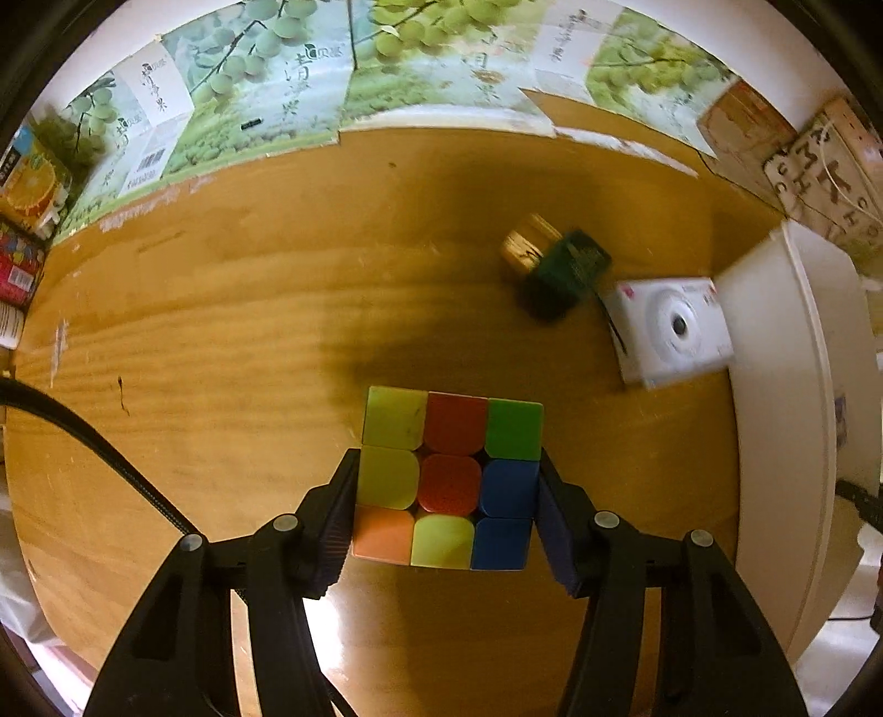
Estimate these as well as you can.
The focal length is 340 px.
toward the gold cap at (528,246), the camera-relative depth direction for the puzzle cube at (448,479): farther
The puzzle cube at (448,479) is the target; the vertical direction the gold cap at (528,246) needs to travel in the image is down.
